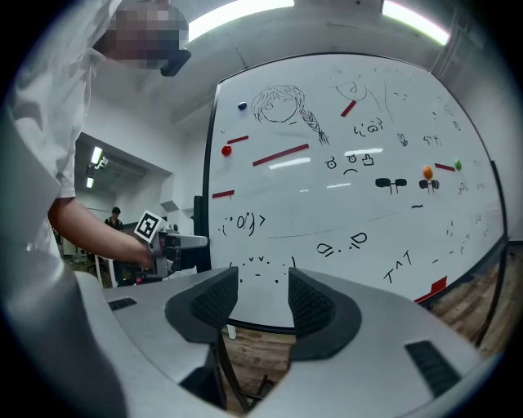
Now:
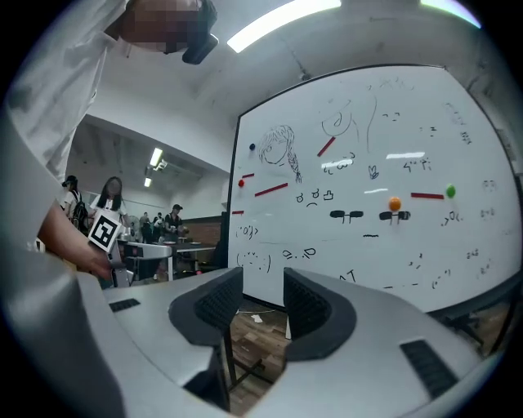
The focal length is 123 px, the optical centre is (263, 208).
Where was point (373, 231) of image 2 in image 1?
[418, 201]
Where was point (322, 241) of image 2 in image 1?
[372, 219]
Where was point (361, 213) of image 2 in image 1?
[405, 181]
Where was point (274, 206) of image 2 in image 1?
[291, 177]
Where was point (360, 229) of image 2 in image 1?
[408, 200]
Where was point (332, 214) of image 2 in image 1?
[377, 182]
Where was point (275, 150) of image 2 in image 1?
[280, 108]
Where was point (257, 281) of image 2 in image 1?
[270, 304]
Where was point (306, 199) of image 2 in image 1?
[340, 165]
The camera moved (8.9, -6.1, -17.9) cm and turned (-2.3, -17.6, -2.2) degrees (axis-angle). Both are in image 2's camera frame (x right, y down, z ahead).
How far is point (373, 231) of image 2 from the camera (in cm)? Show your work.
Match in image 1: (418, 201)
Lens distortion: too large to triangulate
Depth by eye ≈ 22.3 cm
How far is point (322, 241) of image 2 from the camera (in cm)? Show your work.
Match in image 1: (372, 219)
Lens distortion: too large to triangulate
Depth by eye ≈ 29.0 cm
